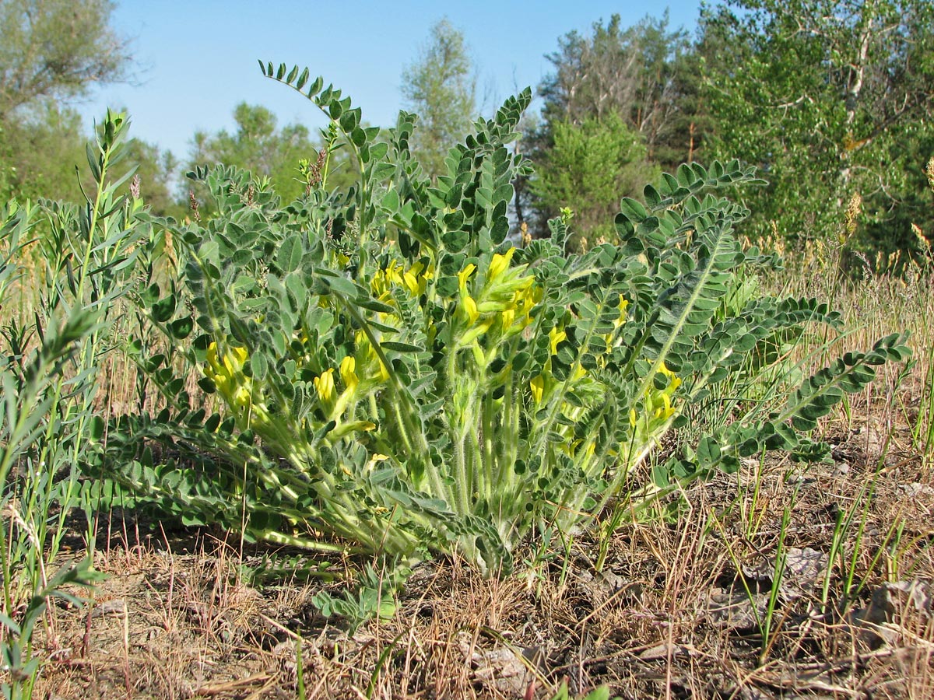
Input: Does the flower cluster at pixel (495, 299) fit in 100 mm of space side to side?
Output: yes
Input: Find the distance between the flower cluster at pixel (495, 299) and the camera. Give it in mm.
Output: Looks like 781 mm.
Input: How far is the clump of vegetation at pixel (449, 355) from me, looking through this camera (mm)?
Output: 790 mm or so.
